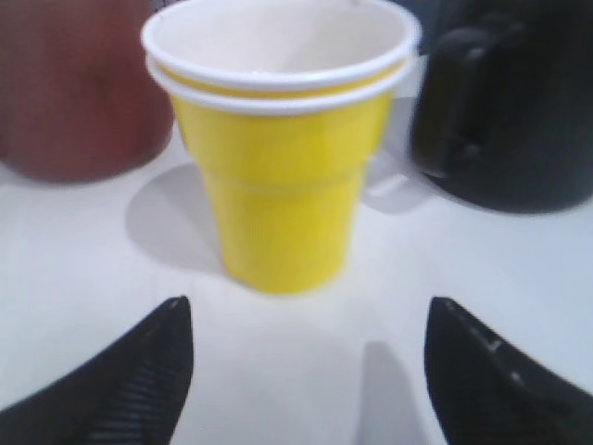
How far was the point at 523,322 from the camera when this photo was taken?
0.473 feet

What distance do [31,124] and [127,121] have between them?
3.5cm

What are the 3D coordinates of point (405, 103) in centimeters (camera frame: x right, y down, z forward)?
(6.3, -6.0, 26.4)

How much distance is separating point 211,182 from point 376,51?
58 millimetres

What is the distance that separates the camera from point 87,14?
0.166m

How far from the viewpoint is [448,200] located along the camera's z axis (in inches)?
7.58

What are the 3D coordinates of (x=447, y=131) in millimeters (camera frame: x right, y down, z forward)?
(52, -26, 157)

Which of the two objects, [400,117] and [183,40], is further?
[400,117]

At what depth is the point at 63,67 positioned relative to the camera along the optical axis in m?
0.169

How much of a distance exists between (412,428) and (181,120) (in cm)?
9.9

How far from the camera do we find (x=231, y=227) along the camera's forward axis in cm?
13.8

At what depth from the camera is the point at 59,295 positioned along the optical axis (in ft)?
0.500

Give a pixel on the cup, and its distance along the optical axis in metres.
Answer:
(283,177), 0.113 metres

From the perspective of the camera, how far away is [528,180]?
6.94 inches

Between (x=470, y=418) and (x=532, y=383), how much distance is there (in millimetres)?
16

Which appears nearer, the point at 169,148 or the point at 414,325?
the point at 414,325

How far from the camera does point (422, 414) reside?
12.1 cm
